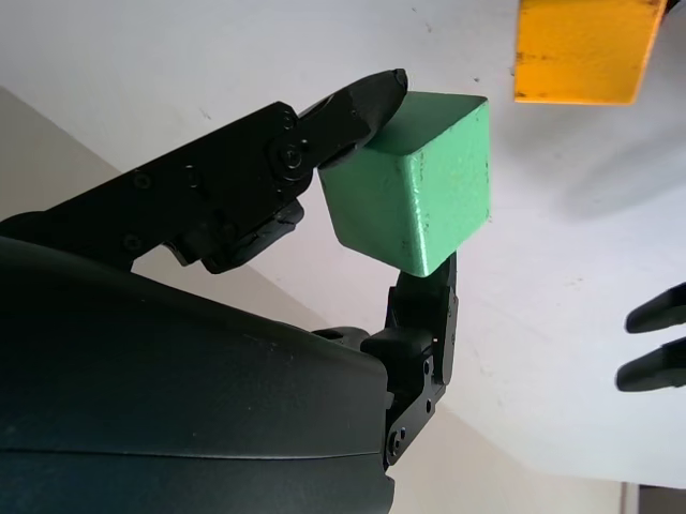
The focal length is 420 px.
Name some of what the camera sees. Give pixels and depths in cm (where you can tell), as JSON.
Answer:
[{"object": "green block", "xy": [413, 177]}, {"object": "yellow block", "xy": [584, 48], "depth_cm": 16.6}]

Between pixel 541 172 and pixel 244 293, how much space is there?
50.1cm

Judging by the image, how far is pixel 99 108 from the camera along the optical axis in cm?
51.1

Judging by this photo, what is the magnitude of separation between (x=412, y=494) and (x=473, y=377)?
0.272 m

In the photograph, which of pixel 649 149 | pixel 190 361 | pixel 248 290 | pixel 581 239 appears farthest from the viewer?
pixel 248 290

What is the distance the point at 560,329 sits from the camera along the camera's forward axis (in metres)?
0.437

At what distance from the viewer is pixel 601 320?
0.401 meters

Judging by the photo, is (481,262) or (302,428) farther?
(481,262)

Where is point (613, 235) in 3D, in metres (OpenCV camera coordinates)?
(0.207, -0.018, 0.331)

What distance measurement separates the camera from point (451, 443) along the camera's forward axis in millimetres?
744

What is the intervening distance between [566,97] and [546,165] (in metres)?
0.143

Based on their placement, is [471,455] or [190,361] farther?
[471,455]

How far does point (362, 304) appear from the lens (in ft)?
1.898

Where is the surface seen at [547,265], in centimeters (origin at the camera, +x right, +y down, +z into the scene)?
(17.8, 0.6, 38.4)

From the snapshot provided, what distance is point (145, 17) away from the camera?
0.375 metres

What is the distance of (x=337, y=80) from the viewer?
1.115 feet

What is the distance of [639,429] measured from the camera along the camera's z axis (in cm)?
49.4

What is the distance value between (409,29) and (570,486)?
0.837 metres
